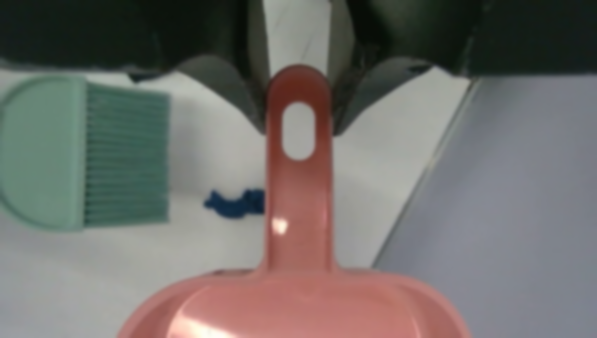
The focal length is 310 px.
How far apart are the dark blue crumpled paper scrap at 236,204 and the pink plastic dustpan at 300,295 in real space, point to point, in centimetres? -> 26.6
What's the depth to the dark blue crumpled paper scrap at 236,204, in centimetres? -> 38.3
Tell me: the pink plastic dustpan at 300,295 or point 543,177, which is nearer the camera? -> pink plastic dustpan at 300,295
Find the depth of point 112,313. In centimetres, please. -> 40.7
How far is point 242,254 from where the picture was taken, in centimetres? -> 41.2
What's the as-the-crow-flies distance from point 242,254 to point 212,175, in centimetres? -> 11.7
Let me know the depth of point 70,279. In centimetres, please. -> 38.5
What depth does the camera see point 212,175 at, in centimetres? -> 37.7
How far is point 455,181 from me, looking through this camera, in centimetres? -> 39.9
